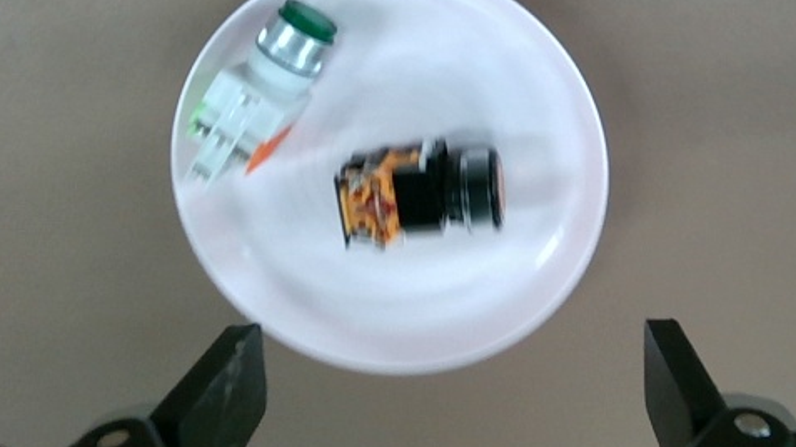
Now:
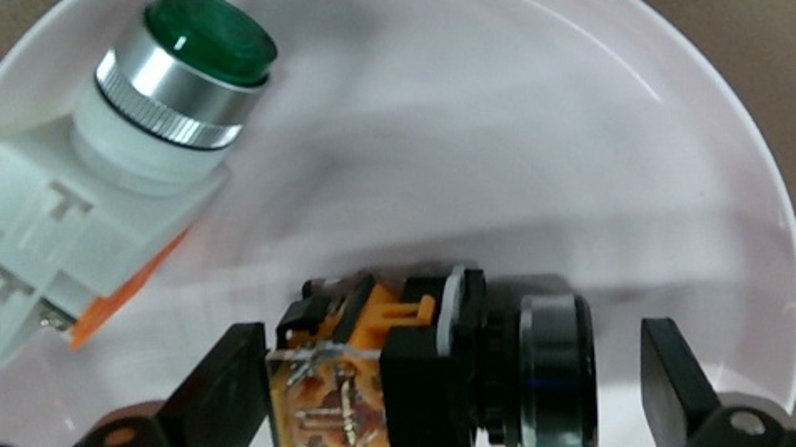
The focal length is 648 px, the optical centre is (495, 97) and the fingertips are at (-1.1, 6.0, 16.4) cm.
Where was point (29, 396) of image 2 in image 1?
[218, 212]
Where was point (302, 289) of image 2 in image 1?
[351, 155]
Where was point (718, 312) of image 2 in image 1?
[561, 163]
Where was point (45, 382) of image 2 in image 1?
[227, 204]
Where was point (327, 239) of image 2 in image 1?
[363, 129]
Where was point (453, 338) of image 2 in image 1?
[427, 164]
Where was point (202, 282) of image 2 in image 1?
[298, 157]
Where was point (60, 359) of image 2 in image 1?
[236, 188]
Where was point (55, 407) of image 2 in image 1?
[230, 219]
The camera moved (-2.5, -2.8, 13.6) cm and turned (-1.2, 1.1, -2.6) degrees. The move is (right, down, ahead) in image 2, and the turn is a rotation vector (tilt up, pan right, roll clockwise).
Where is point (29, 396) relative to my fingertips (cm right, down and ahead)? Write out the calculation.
Same point in image 1: (218, 212)
Lens distortion: small
With the camera's turn undone = (218, 212) rotated by (1.2, -1.1, 2.6) degrees = (199, 186)
Parallax in y = 186 - 396 = -210 px
Pixels from centre = 186 - 97 = 89 px
Depth = (focal length * move down - pixels from centre * move ahead) / parallax = (648 * (-2.8) - 89 * 13.6) / (-210) = (-1814.4 - 1210.4) / (-210) = -3024.8 / (-210) = 14.4 cm
Right of the camera: about -10.5 cm
Down from the camera: about 6.7 cm
Offset = (right, down, depth) - fingertips = (-10.5, 6.7, 14.4) - (-1.1, 6.0, 16.4) = (-9.4, 0.7, -2.0) cm
Between the fingers? no
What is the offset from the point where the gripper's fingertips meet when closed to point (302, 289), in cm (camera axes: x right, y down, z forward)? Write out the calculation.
Same point in image 1: (351, 155)
Lens distortion: small
With the camera's turn undone = (351, 155) rotated by (1.2, -1.1, 2.6) degrees = (336, 135)
Parallax in y = 135 - 289 = -154 px
Pixels from centre = 135 - 97 = 38 px
Depth = (focal length * move down - pixels from centre * move ahead) / parallax = (648 * (-2.8) - 38 * 13.6) / (-154) = (-1814.4 - 516.8) / (-154) = -2331.2 / (-154) = 15.1 cm
Right of the camera = (x - centre x) * depth / focal length = (302 - 495) * 15.1 / 648 = -4.5 cm
Down from the camera = (y - centre y) * depth / focal length = (289 - 97) * 15.1 / 648 = 4.5 cm
Offset = (right, down, depth) - fingertips = (-4.5, 4.5, 15.1) - (-1.1, 6.0, 16.4) = (-3.4, -1.5, -1.3) cm
Between the fingers? maybe
